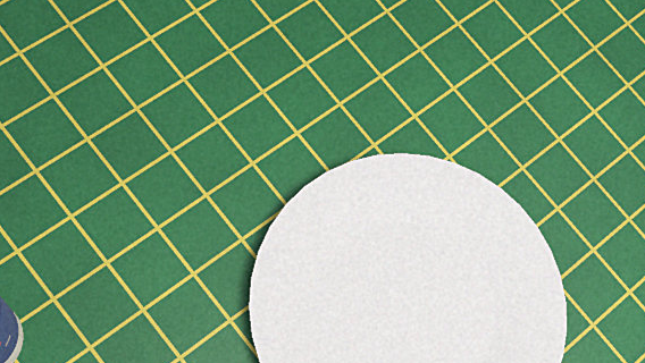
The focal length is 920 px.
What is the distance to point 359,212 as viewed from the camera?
0.60 meters

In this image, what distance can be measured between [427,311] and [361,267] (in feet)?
0.17

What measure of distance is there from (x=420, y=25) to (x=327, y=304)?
221mm

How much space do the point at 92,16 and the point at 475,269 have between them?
0.31 m

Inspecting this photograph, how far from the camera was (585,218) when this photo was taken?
2.070ft

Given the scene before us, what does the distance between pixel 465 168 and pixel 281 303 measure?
6.06 inches

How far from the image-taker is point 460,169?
612 millimetres

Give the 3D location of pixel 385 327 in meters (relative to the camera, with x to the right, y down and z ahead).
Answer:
(0.040, 0.093, 0.582)

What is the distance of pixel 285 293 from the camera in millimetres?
574

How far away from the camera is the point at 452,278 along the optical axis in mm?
599

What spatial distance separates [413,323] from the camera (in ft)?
1.92

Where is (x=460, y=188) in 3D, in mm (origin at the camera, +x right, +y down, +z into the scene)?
(93, 5, 611)

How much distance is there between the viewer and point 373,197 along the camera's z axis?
0.60 meters

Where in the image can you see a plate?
(408,312)

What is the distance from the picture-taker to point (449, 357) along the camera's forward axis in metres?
0.58
